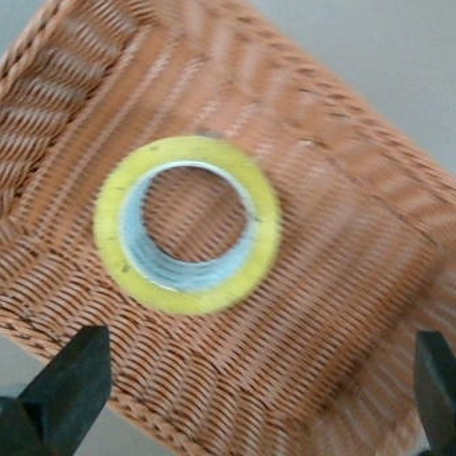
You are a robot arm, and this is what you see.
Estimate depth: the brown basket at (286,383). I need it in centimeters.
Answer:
38.7
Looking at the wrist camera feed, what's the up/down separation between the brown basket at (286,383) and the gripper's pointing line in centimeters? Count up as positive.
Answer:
-12.2
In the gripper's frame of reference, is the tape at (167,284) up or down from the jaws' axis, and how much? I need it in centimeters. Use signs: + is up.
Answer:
-3.0
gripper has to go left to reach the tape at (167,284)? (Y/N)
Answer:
Y
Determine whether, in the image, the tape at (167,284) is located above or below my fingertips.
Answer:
above
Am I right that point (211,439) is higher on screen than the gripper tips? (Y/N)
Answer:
N
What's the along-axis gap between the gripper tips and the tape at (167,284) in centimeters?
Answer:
16.3
